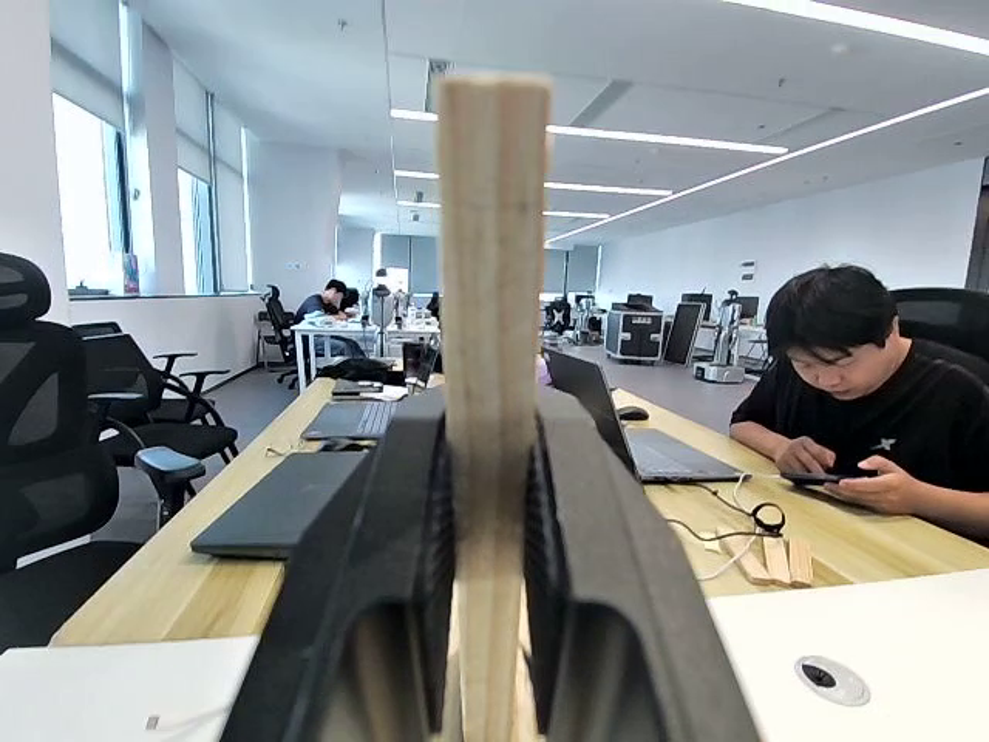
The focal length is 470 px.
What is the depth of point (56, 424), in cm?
112.0
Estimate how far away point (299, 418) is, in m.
1.214
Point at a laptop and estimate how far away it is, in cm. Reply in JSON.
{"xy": [654, 456], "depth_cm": 101.1}
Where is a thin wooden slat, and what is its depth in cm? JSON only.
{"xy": [492, 116], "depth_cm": 5.5}
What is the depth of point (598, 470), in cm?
7.0
